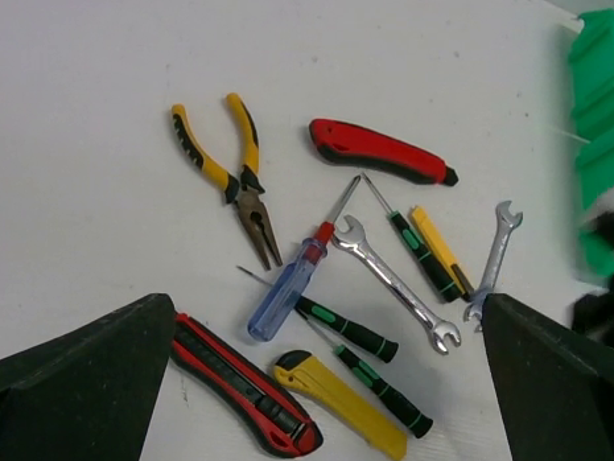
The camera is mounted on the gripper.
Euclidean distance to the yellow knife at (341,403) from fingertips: 26.8 centimeters.
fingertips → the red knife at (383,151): 34.6 centimeters.
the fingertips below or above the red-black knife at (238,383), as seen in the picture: Above.
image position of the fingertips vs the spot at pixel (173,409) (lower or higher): Higher.
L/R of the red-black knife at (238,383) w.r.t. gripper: Left.
